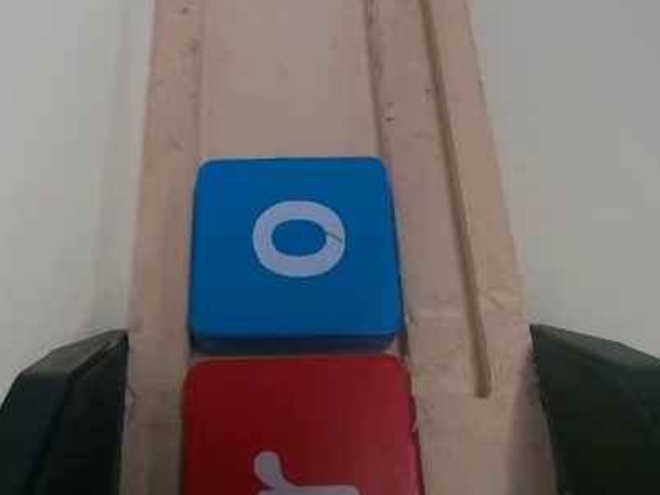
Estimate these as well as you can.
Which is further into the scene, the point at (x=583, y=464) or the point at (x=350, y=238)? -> It would be the point at (x=350, y=238).
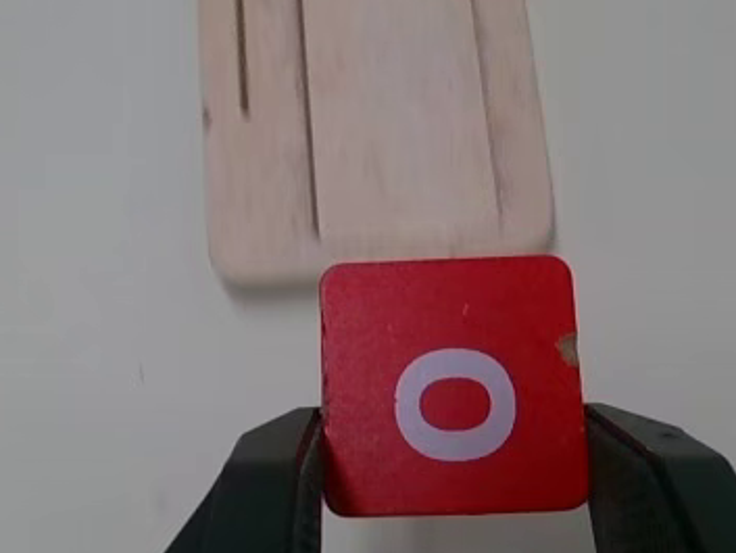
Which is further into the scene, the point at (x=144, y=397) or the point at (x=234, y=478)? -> It would be the point at (x=144, y=397).
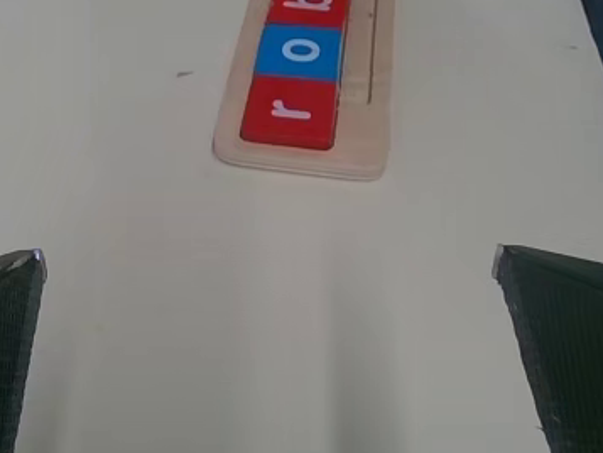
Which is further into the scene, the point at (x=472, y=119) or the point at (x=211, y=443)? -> It would be the point at (x=472, y=119).
